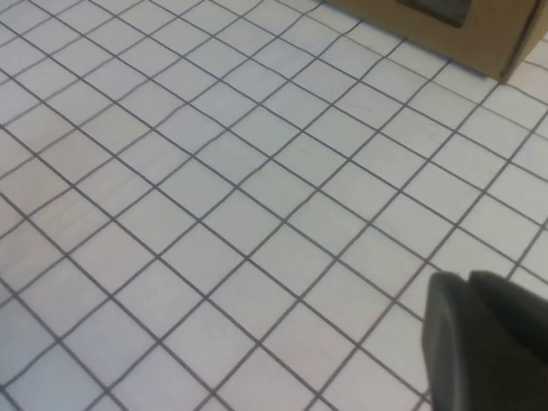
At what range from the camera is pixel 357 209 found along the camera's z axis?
0.391 meters

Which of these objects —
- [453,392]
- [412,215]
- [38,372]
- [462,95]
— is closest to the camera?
[453,392]

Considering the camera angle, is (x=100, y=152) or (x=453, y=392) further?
(x=100, y=152)

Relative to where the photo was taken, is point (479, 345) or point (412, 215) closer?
point (479, 345)

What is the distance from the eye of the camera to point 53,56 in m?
0.497

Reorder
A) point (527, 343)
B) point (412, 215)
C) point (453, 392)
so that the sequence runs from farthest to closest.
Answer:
point (412, 215), point (527, 343), point (453, 392)

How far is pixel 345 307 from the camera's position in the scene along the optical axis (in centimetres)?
34.4

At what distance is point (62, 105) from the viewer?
1.502 feet

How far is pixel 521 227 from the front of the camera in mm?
381

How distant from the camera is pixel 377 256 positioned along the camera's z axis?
36.7 cm

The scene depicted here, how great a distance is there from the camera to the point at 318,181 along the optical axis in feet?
1.333

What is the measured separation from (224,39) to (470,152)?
255 millimetres

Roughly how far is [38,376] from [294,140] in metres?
0.255

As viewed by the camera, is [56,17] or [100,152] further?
[56,17]

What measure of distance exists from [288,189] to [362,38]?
201 millimetres

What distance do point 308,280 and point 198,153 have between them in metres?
0.145

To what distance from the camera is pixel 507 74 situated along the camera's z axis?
1.505 ft

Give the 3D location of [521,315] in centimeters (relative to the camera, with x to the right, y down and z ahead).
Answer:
(4.4, 1.8, 9.1)

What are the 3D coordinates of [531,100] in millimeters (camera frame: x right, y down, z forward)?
(230, -97, 455)

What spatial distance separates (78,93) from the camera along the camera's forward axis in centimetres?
46.6

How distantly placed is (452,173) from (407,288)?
0.112 metres

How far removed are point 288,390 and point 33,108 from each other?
327mm

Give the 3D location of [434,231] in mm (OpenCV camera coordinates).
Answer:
(122, 15, 379)
